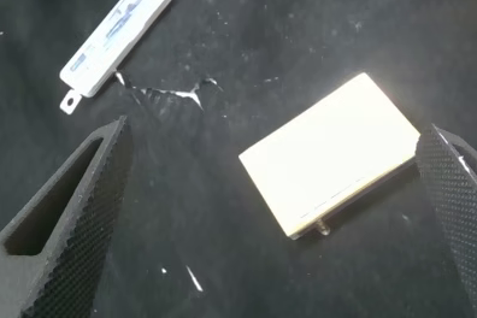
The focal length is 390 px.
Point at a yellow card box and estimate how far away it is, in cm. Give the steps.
Position in the image: (348, 141)
Edges: (264, 198), (395, 108)
Apparent span = √((395 − 264)² + (198 − 108)²) = 159 px
Actual span ≈ 9.5 cm
Depth = focal length × actual span / apparent span = 390 × 9.5 / 159 = 23.3 cm
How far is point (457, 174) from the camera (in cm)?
10.2
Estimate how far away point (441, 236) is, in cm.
21.8
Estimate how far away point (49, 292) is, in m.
0.072
